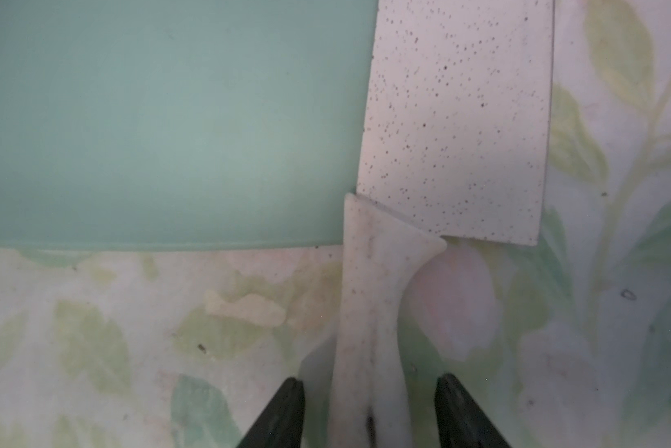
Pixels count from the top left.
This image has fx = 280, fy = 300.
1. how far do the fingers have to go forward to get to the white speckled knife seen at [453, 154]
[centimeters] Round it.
4cm.
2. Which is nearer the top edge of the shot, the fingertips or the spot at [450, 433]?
The fingertips.
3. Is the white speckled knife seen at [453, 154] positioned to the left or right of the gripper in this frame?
Right.
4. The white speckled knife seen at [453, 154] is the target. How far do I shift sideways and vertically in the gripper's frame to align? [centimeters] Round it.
4cm right; 6cm up.
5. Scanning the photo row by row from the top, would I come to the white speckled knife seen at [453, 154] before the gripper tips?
Yes.
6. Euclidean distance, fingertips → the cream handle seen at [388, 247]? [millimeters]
45mm.
